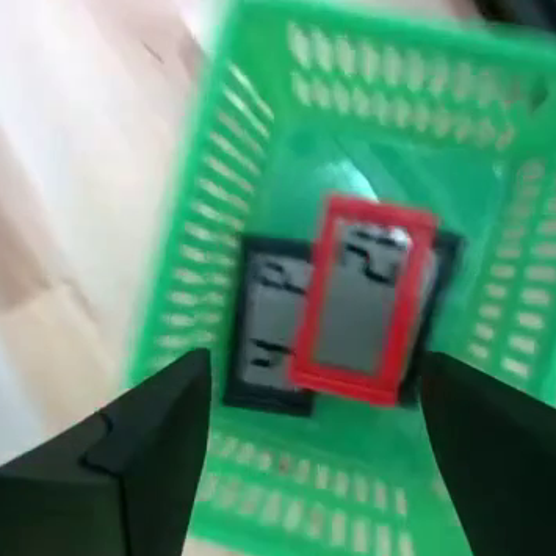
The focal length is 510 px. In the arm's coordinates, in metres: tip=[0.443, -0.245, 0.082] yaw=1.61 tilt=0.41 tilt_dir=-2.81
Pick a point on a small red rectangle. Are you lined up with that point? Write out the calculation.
Small red rectangle: pixel (371, 389)
Spot straight below the gripper: (322, 348)
Error right in the image ≈ 0.016 m
Error up in the image ≈ -0.013 m
Image right, in the arm's axes = (cos(yaw), sin(yaw)) = (cos(1.61), sin(1.61)) = (-0.039, 0.999)
Image up, in the arm's axes = (-sin(yaw), cos(yaw)) = (-0.999, -0.039)
Move = error right · image right + error up · image up = 0.016 · (-0.039, 0.999) + (-0.013) · (-0.999, -0.039) = (0.012, 0.016) m
New position = tip + move = (0.443, -0.245) + (0.012, 0.016) = (0.455, -0.229) m
Length of the move = √(0.012² + 0.016²) = 0.02000 m
Lined up (within 0.02 m)? 0.02000 ≥ 0.02, so no
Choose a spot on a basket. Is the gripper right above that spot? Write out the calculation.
Basket: pixel (473, 124)
Spot straight below the gripper: (322, 348)
Error right in the image ≈ 0.050 m
Error up in the image ≈ 0.074 m
Image right, in the arm's axes = (cos(yaw), sin(yaw)) = (cos(1.61), sin(1.61)) = (-0.039, 0.999)
Image up, in the arm's axes = (-sin(yaw), cos(yaw)) = (-0.999, -0.039)
Move = error right · image right + error up · image up = 0.050 · (-0.039, 0.999) + 0.074 · (-0.999, -0.039) = (-0.076, 0.047) m
New position = tip + move = (0.443, -0.245) + (-0.076, 0.047) = (0.367, -0.198) m
Length of the move = √((-0.076)² + 0.047²) = 0.089 m
Lined up (within 0.02 m)? 0.089 ≥ 0.02, so no
